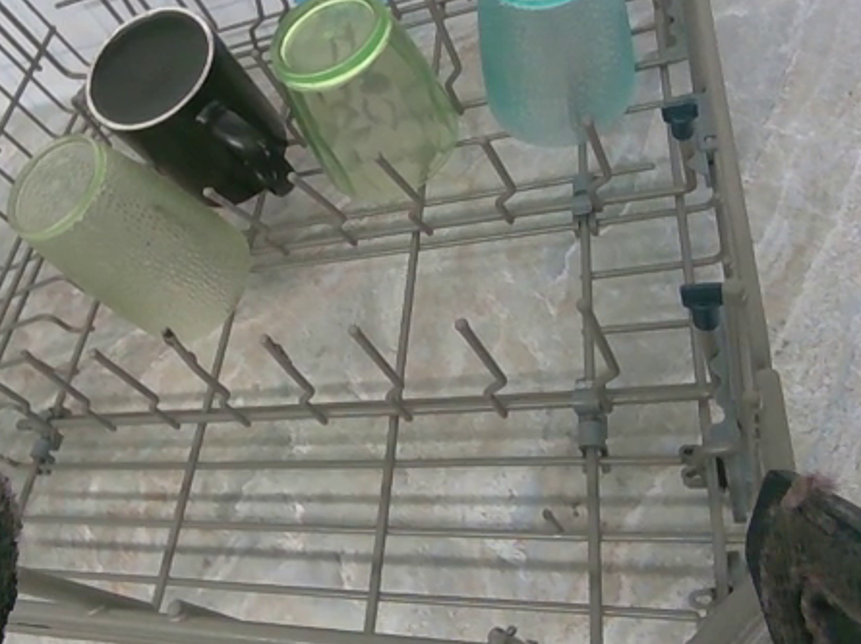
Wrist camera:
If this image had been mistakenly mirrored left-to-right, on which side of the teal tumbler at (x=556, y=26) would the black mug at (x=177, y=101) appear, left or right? Right.
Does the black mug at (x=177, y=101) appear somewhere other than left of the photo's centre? No.
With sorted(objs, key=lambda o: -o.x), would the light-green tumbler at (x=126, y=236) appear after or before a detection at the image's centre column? After.
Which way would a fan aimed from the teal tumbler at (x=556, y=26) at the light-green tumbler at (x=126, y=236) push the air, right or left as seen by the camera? Left.
